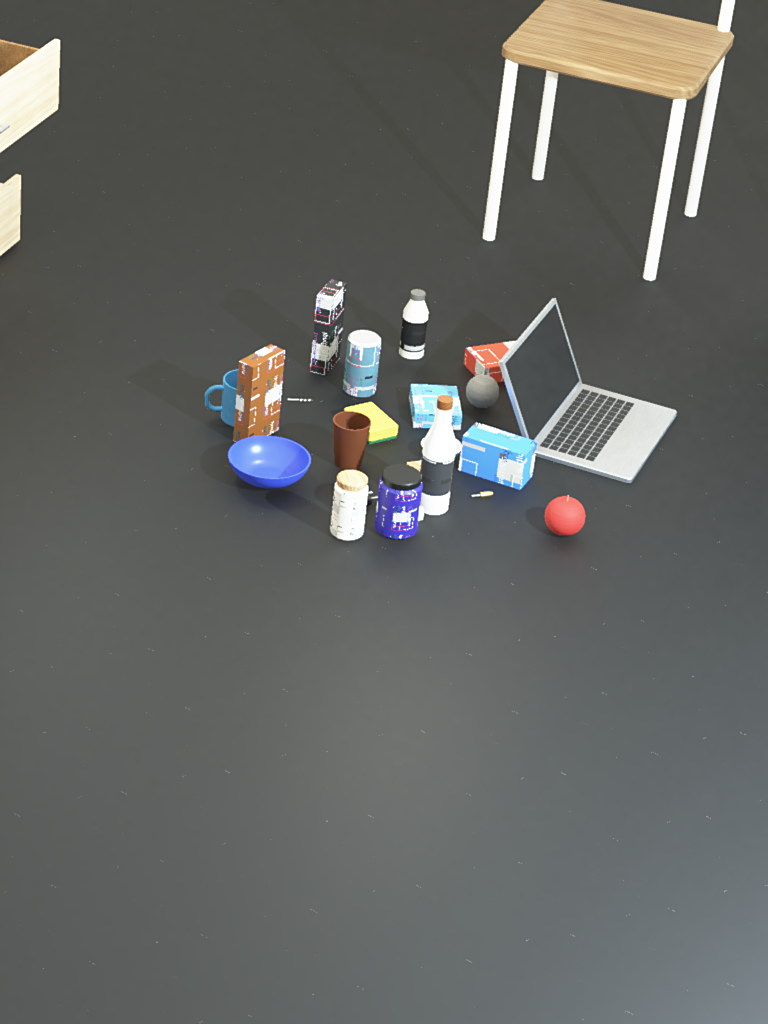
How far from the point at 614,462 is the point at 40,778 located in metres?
1.462

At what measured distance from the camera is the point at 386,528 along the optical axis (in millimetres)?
4447

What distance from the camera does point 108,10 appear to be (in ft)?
21.410

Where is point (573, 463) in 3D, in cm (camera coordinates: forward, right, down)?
(473.4, 36.6, -9.4)

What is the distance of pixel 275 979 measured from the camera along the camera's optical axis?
3462 millimetres

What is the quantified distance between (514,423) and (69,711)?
1300 millimetres

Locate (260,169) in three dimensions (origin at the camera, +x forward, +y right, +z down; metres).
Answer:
(5.765, -0.291, -0.806)

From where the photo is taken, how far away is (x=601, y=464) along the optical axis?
473.8cm

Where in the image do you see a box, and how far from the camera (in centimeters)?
(259, 393), 464.5 centimeters

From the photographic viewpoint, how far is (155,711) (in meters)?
3.959

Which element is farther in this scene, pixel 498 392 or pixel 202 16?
pixel 202 16

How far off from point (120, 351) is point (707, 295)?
134.6cm

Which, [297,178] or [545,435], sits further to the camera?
[297,178]

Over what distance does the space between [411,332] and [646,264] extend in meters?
0.710

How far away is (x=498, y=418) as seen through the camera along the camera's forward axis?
4.875m

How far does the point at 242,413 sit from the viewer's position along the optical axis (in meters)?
4.656

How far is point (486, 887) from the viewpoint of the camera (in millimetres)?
3672

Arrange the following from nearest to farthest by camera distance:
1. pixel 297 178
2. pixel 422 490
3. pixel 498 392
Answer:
pixel 422 490 → pixel 498 392 → pixel 297 178
